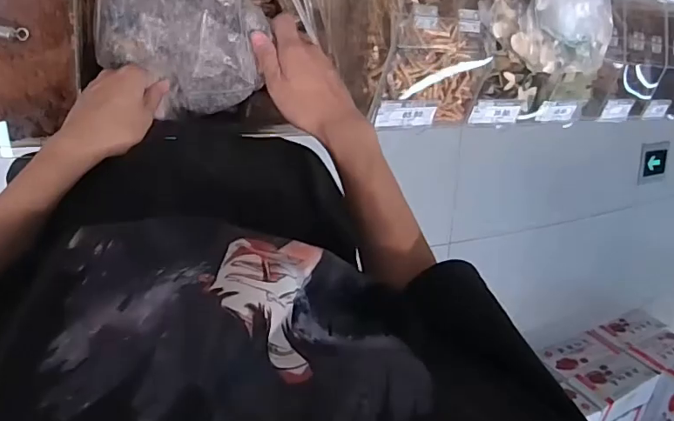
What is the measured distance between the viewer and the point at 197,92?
0.54 meters

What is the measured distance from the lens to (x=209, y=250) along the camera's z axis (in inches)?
12.63

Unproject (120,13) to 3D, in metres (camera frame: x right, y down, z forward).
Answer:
(-0.210, -0.197, 0.478)

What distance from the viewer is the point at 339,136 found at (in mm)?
504

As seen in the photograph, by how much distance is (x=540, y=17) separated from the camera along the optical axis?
643mm

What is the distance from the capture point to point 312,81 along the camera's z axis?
1.680ft

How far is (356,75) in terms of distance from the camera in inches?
29.20

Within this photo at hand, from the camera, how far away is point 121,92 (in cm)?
43.7

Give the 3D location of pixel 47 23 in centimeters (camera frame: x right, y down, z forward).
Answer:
(-27.4, -18.1, 44.3)

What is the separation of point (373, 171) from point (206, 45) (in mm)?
206

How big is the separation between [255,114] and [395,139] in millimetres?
1040

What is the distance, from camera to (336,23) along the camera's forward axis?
0.73 metres

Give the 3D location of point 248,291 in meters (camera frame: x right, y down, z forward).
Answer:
(-0.047, 0.045, 0.292)

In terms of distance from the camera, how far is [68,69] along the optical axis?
1.583 feet
